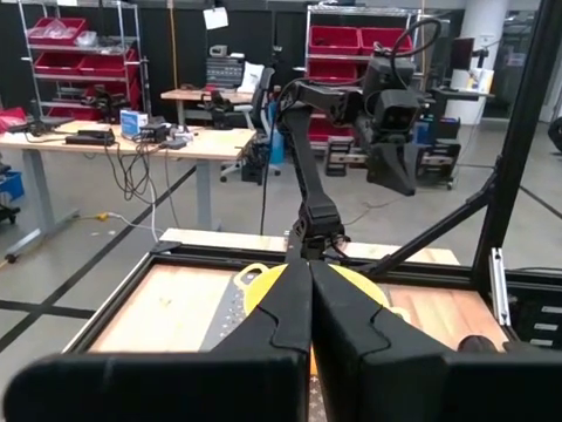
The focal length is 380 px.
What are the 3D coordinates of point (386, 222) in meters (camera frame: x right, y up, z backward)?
(0.873, -0.092, -3.142)

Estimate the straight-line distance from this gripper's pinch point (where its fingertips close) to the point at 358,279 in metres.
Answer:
0.35

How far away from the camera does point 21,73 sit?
4600 mm

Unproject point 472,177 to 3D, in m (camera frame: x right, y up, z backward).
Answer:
(2.194, 0.382, -4.365)

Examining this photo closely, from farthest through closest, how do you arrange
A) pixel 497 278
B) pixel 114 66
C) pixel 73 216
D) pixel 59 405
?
pixel 114 66
pixel 73 216
pixel 497 278
pixel 59 405

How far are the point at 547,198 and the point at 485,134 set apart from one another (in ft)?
5.49

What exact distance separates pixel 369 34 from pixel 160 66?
2574mm

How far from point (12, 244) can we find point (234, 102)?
2168 mm

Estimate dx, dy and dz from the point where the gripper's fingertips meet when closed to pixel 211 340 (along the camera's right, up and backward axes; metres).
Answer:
(-0.089, -0.131, -0.328)

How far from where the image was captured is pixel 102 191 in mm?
3513

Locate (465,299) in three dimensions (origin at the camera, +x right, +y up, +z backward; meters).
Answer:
(0.385, -0.185, -0.792)

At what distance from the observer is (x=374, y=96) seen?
552 mm

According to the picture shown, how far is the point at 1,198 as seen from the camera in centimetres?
284.9

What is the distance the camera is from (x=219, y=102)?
287.5 cm

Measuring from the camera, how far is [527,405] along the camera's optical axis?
0.04 m

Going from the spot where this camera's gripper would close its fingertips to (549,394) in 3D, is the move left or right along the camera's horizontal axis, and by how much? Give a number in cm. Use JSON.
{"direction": "right", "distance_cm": 1.7}

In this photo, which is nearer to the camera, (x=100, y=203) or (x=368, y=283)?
(x=368, y=283)

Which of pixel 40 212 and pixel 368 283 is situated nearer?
pixel 368 283

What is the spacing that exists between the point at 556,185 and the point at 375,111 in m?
4.70

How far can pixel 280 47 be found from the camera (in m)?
4.61

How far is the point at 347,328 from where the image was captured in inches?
2.66

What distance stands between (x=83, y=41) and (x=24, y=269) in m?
3.22

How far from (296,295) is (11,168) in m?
4.08

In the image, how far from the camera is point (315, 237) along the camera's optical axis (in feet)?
2.68

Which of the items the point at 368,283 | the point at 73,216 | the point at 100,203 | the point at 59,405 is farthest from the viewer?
the point at 100,203

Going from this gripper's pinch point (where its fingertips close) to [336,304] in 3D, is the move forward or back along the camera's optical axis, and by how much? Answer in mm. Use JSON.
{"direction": "back", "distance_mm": 32}

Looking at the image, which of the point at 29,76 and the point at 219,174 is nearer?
the point at 219,174
